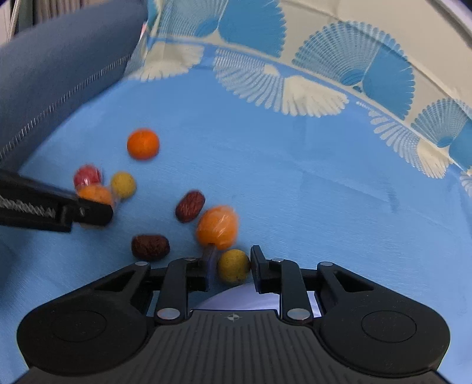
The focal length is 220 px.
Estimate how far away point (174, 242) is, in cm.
18.5
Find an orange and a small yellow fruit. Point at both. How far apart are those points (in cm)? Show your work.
Orange: at (218, 224), depth: about 17.4 cm
Small yellow fruit: at (123, 184), depth: about 19.0 cm
Offset across the image: about 9.8 cm
Depth offset = 19.0 - 17.4 = 1.6 cm
Straight-line distance = sqrt(offset across the image^2 + depth offset^2) = sqrt(9.8^2 + 1.6^2) = 9.9 cm
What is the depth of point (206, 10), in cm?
31.1
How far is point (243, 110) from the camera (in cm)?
30.6
